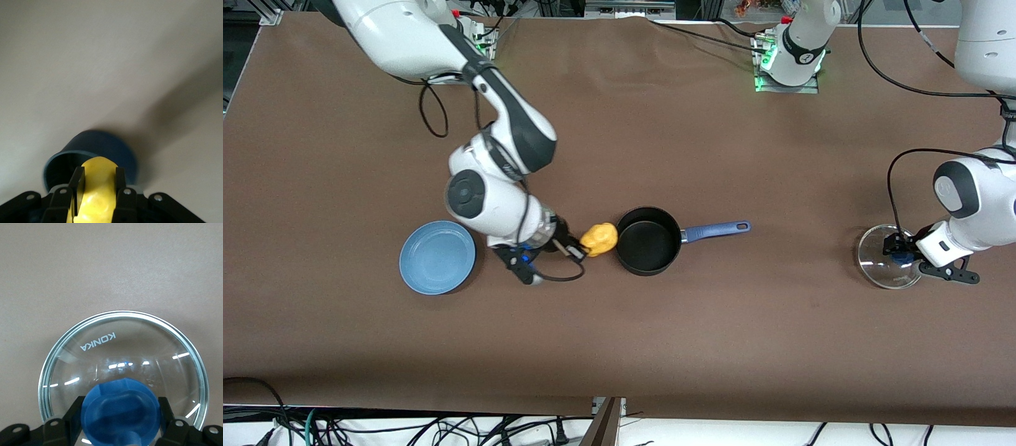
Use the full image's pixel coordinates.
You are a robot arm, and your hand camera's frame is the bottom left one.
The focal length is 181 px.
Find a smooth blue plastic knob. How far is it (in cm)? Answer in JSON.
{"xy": [120, 410], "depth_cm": 13.5}
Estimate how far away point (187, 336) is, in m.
0.200
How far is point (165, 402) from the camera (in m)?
0.143
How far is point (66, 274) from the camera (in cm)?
19.2
